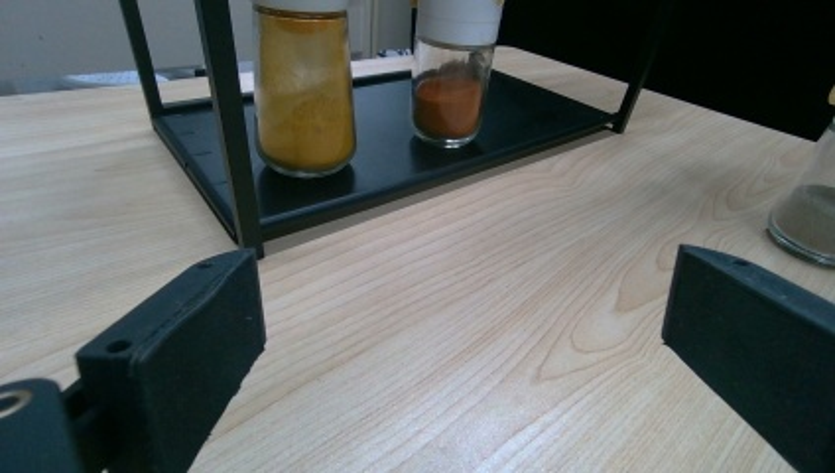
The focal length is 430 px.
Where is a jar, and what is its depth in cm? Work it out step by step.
Pixel: (306, 133)
Edge pixels: (254, 90), (350, 85)
Span in pixels = sqrt((350 - 254)**2 + (90 - 85)**2) = 96 px
Real span ~ 6.4 cm
Depth = focal length * real span / span in pixels = 430 * 6.4 / 96 = 28.7 cm
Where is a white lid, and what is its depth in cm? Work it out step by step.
Pixel: (455, 22)
Edge pixels: (418, 22), (499, 22)
Span in pixels = 499 - 418 = 81 px
Real span ~ 6.3 cm
Depth = focal length * real span / span in pixels = 430 * 6.3 / 81 = 33.4 cm
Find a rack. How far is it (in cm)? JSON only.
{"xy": [381, 182], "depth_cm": 32.2}
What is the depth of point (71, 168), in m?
0.321
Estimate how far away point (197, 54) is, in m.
1.480
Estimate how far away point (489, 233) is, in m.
0.302
